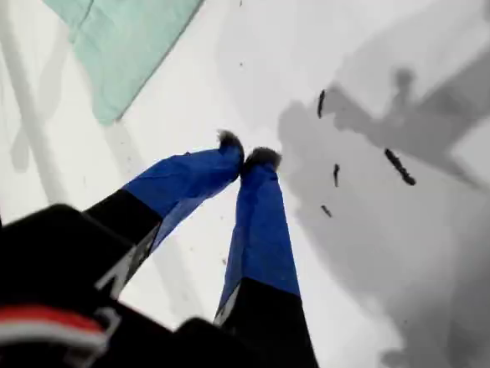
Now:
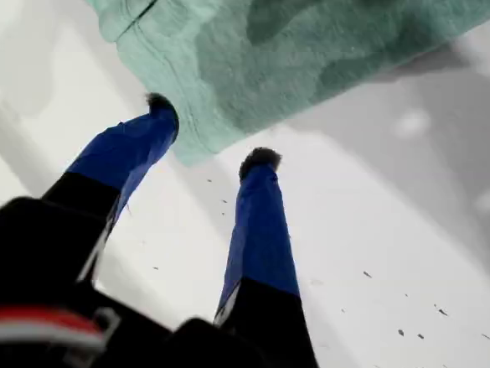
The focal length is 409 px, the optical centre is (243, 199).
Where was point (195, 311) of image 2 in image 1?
[137, 281]
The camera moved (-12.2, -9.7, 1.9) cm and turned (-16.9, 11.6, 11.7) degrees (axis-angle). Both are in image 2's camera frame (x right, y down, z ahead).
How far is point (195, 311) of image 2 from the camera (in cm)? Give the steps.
In image 1: (137, 281)
Lens distortion: small
Without the rotation = (137, 281) rotated by (16.9, -11.6, -11.7) degrees = (54, 191)
Parallax in x = 54 − 195 = -141 px
Pixels from centre = 54 − 243 = -189 px
Depth = (focal length × move right − pixels from centre × move ahead) / parallax = (409 × (-12.2) − (-189) × 1.9) / (-141) = (-4989.8 − (-359.1)) / (-141) = -4630.7 / (-141) = 32.8 cm
